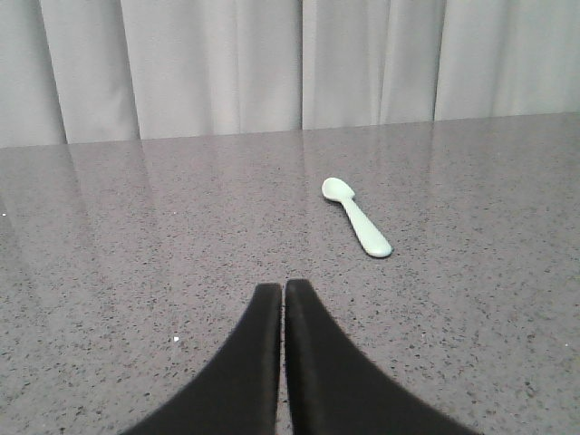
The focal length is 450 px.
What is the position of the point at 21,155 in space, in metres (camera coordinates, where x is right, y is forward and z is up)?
(-0.394, 0.702, 0.068)

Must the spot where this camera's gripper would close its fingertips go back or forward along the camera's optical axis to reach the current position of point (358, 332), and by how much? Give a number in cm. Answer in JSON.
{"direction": "forward", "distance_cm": 16.9}

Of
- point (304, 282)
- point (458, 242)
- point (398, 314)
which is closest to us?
point (304, 282)

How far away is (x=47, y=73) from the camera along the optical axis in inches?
28.37

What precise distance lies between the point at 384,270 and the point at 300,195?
17.1 centimetres

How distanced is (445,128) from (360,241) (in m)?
0.423

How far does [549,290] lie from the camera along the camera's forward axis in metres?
0.320

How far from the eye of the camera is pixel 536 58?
771 millimetres

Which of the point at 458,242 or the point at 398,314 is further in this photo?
the point at 458,242

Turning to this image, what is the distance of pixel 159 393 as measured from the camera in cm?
25.1

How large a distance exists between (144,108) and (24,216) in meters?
0.312

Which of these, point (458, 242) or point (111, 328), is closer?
point (111, 328)

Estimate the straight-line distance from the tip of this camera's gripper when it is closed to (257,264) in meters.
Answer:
0.253

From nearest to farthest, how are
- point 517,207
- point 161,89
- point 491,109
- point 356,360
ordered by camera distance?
point 356,360
point 517,207
point 161,89
point 491,109

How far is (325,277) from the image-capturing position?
349 mm

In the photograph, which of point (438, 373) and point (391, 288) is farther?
point (391, 288)

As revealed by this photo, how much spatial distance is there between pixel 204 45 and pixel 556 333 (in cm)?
62.7

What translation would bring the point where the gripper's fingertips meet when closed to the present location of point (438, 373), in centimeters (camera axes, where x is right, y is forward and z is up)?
(8.8, 13.4, -6.7)

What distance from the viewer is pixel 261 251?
391 mm

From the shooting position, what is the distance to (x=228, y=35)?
71.4 cm

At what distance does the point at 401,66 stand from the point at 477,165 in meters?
0.255

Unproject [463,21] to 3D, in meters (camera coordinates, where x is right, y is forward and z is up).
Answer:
(0.291, 0.721, 0.281)

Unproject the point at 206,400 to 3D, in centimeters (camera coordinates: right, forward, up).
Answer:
(-1.1, 6.8, -3.0)

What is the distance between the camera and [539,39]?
760 mm

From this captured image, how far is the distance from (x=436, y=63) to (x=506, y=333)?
0.581m

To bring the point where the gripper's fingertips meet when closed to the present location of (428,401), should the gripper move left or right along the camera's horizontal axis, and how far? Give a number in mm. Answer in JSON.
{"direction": "right", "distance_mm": 77}

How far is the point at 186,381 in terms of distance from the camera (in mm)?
259
